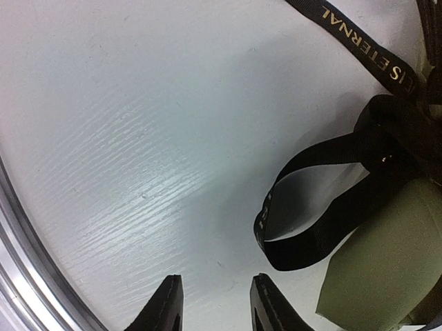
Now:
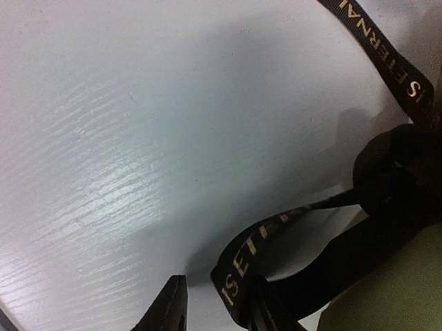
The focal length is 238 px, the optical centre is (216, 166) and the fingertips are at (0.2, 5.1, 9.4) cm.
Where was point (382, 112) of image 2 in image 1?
[371, 93]
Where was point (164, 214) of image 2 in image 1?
[208, 183]
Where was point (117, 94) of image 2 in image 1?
[168, 102]
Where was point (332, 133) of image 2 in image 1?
[332, 112]
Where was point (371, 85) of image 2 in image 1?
[358, 74]
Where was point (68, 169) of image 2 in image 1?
[135, 156]
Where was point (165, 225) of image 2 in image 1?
[208, 191]
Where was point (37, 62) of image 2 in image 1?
[104, 84]
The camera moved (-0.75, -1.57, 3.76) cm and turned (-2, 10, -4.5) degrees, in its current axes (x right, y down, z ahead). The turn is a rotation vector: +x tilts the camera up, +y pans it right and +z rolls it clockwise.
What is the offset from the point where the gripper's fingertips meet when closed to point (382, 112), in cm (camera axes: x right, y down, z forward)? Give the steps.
Match in image 1: (371, 93)
Lens distortion: significant, but it mostly cancels in the depth
With the camera's turn undone = (371, 93) rotated by (2, -10, 4.5) degrees = (324, 101)
Shift in x = 324 - 382 = -58 px
Pixels from centre = 324 - 216 = 108 px
Depth = (focal length × move right - pixels from centre × move ahead) / shift = (238 × (-0.75) - 108 × 3.76) / (-58) = (-178.5 - 406.08) / (-58) = -584.58 / (-58) = 10.1 cm
Right of the camera ≈ 8.6 cm
Down from the camera ≈ -2.8 cm
From the fingertips = (right, down, depth) - fingertips = (8.6, -2.8, 10.1) - (0.2, 5.1, 9.4) = (8.4, -7.9, 0.7) cm
Is that point where the fingertips would close? no
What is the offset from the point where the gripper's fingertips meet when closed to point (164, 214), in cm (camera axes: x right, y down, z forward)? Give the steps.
Match in image 1: (208, 183)
Lens distortion: small
With the camera's turn undone = (208, 183) rotated by (2, -10, 4.5) degrees = (165, 173)
Shift in y = 173 - 214 = -41 px
Pixels from centre = 173 - 166 = 7 px
Depth = (focal length × move down - pixels from centre × move ahead) / shift = (238 × (-1.57) - 7 × 3.76) / (-41) = (-373.66 - 26.32) / (-41) = -399.98 / (-41) = 9.8 cm
Right of the camera = (x - centre x) × depth / focal length = (164 - 216) × 9.8 / 238 = -2.1 cm
Down from the camera = (y - centre y) × depth / focal length = (214 - 166) × 9.8 / 238 = 2.0 cm
From the fingertips = (right, down, depth) - fingertips = (-2.1, 2.0, 9.8) - (0.2, 5.1, 9.4) = (-2.3, -3.1, 0.4) cm
Is that point where the fingertips would close? no
